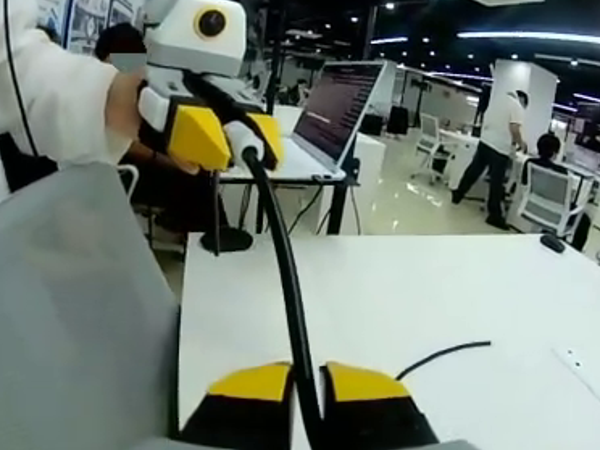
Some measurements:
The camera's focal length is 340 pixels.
Q: Where along the depth axis is the surface at (541, 237), counting from the camera? Use a full sentence.
A: In camera coordinates, the surface at (541, 237) has a depth of 0.92 m.
Q: Which sits closer to the camera, the surface at (428, 70) or the surface at (581, 178), in this frame? Use a full sentence.
A: Weighing the surface at (428, 70) against the surface at (581, 178) for camera distance, the nearer is the surface at (581, 178).
Q: What's the as-the-crow-flies distance from the surface at (428, 70) to the surface at (591, 115)? Use a full sentence.
A: A straight line from the surface at (428, 70) to the surface at (591, 115) would be 3.09 m long.
Q: How far does the camera sit from the surface at (449, 313)? Use a full sentence.
A: Seen from the camera, the surface at (449, 313) lies at a depth of 0.53 m.
Q: depth from camera for the surface at (441, 204)
Use a full sentence.
A: Relative to the camera, the surface at (441, 204) sits at a depth of 3.73 m.
